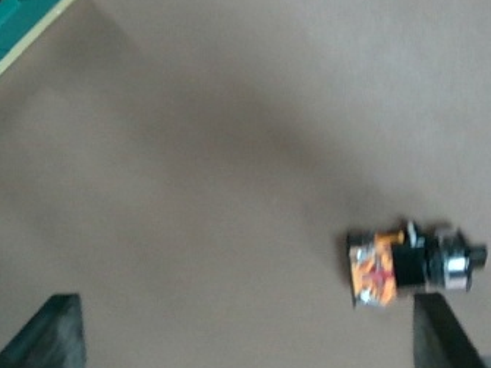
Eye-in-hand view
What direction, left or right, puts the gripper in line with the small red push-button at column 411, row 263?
Right.
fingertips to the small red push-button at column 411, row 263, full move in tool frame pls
Right: 8.2 cm, down: 4.1 cm, forward: 14.1 cm.
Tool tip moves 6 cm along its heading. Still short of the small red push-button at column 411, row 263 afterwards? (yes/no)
Yes.
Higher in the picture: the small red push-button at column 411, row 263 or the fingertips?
The small red push-button at column 411, row 263.
